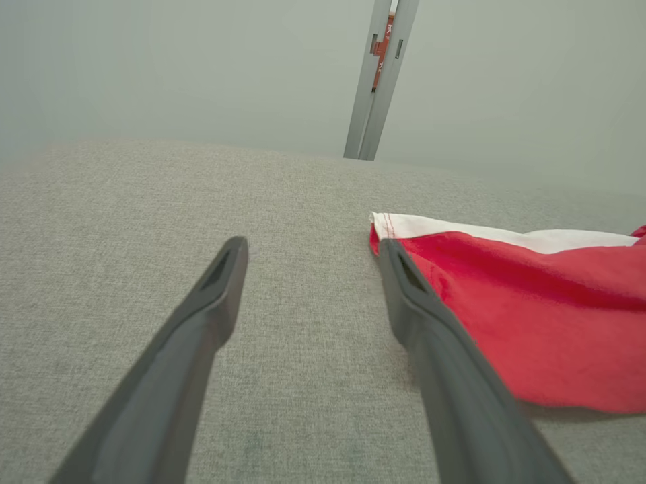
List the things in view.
Red and white fabric, grey textured surface, two gripper fingers, pale panels, metal strip with an orange-red piece

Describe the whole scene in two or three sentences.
A red piece of fabric with a white band along its edge lies on a grey, woven-looking surface, running out of view on the right. Two dark grey gripper fingers reach in from the bottom of the photo. Behind the surface are pale panels with a metal strip between them, which has an orange-red piece on it.

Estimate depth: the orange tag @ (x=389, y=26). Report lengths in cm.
62.1cm

